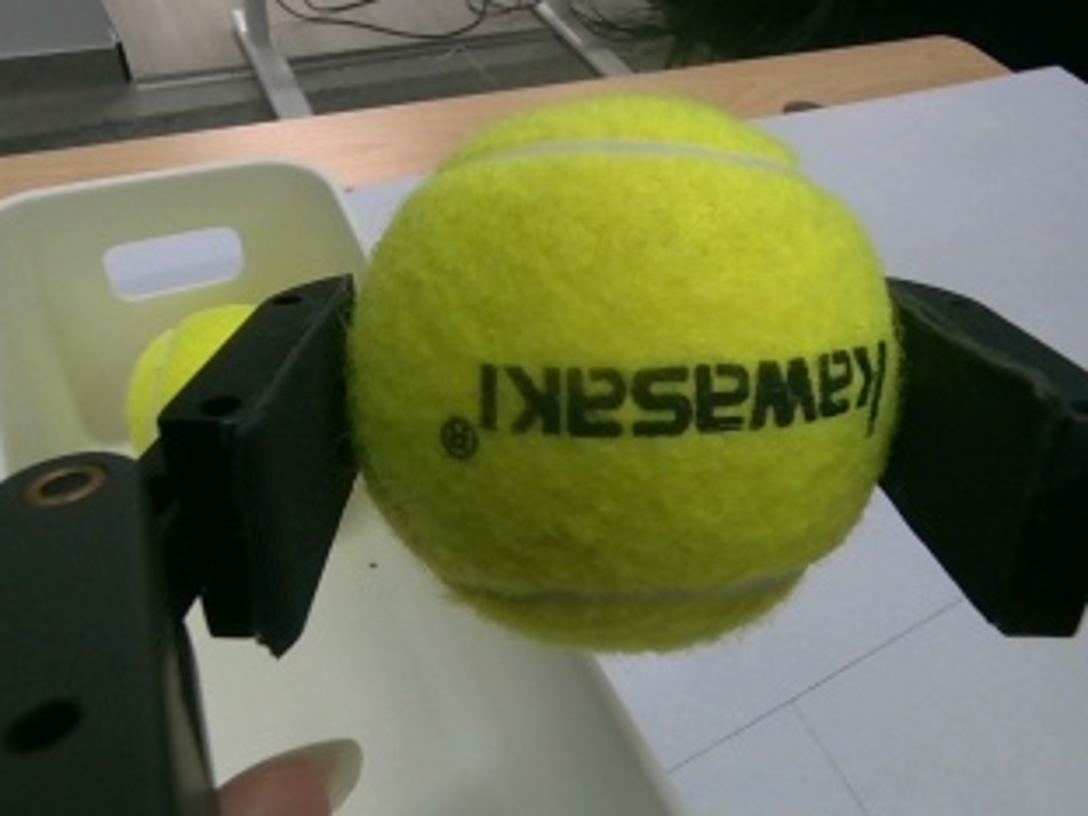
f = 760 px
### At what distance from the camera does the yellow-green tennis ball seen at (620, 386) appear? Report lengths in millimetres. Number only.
63

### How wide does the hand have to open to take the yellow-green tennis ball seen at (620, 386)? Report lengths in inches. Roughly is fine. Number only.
2

